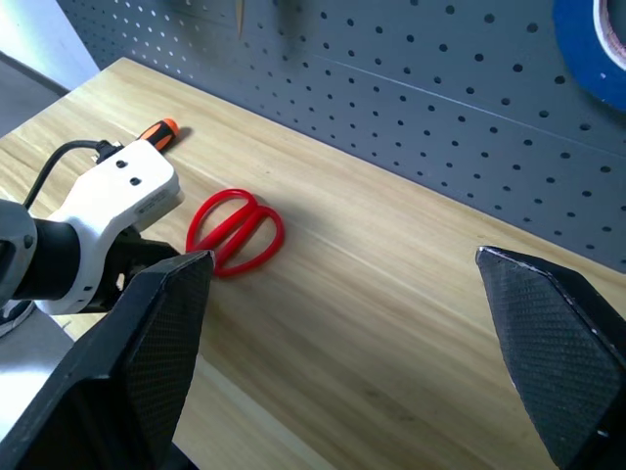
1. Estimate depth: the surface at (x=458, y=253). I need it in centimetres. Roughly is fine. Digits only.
32
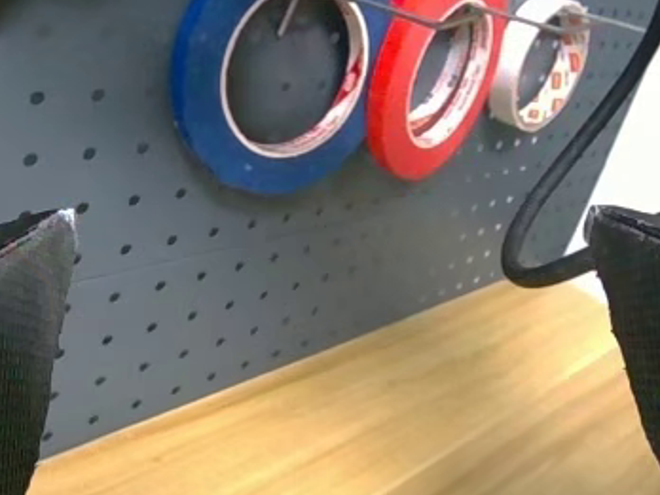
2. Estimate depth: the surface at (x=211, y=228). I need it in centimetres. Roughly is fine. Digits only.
34
